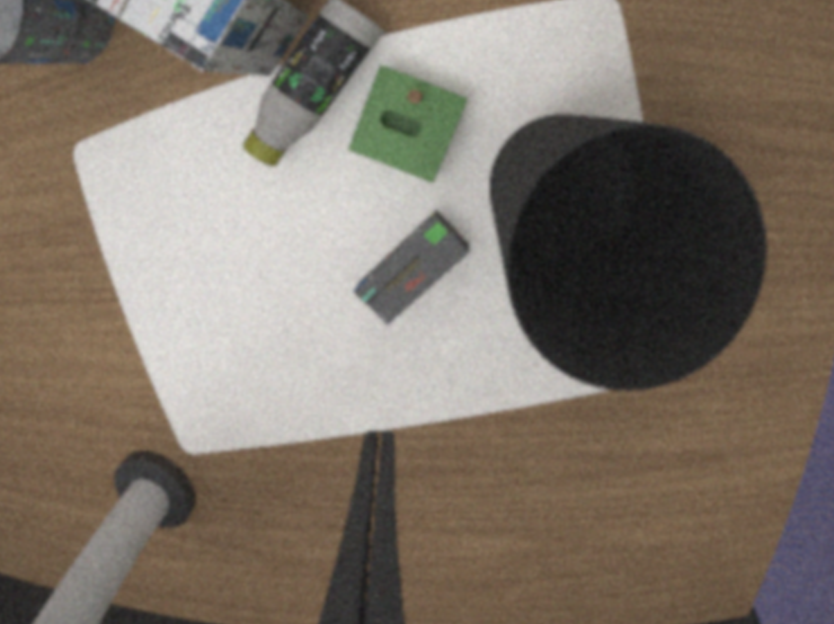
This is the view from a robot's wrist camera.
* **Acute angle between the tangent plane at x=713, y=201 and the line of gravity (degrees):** 0
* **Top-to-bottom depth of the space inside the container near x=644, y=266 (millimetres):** 196
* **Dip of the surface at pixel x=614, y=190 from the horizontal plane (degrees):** 0
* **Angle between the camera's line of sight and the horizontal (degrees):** 69
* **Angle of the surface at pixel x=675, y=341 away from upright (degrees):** 0
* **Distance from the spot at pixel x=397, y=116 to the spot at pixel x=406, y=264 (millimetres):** 105
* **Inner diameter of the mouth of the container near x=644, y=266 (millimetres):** 110
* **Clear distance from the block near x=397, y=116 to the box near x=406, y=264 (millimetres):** 23
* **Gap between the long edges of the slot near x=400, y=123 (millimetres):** 12
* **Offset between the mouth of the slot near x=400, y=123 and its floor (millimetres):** 17
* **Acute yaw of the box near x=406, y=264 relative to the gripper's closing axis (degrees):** 44
